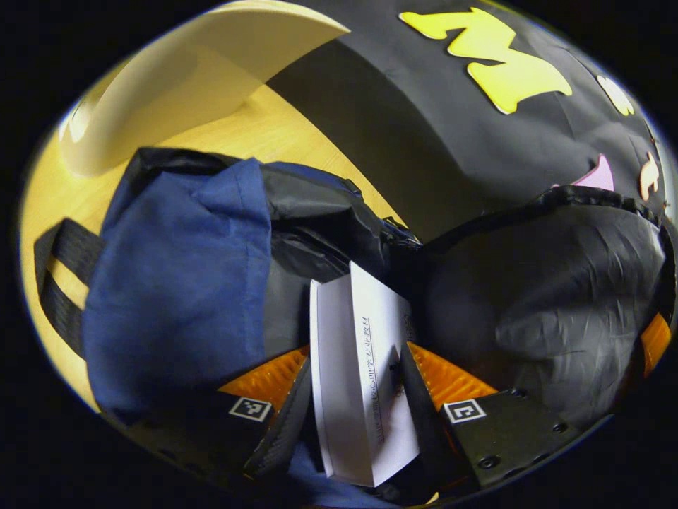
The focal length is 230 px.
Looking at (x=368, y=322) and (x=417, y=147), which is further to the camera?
(x=417, y=147)

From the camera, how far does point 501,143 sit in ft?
1.000

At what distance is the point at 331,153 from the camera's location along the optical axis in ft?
1.289

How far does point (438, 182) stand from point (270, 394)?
47.1 cm

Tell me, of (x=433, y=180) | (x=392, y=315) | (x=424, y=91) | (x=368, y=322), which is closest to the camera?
(x=368, y=322)

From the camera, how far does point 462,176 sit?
1.241 feet

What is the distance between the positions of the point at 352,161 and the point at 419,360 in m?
0.430

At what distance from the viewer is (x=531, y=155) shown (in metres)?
0.294

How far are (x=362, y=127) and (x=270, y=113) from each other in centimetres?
17.8

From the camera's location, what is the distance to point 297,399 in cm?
8.0

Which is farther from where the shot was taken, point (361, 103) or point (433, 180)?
point (433, 180)

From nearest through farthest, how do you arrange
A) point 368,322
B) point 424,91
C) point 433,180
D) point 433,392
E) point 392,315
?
point 433,392 → point 368,322 → point 392,315 → point 424,91 → point 433,180

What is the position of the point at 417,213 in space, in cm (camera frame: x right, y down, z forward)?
(18.1, -11.0, 48.9)

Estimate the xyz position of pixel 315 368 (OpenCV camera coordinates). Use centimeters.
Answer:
(-1.5, 7.3, 11.2)

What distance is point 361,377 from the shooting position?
9.6 centimetres

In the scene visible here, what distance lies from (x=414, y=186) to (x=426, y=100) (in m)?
0.215

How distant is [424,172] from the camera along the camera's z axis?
0.402 metres

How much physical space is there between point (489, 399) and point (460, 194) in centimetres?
46.0

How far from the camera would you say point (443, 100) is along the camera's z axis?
0.284 meters

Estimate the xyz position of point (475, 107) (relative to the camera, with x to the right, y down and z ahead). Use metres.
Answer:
(0.247, -0.323, 0.277)

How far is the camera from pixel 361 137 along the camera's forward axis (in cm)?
38.0

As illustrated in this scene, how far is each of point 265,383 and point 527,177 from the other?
560 mm

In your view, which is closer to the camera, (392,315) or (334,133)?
(392,315)
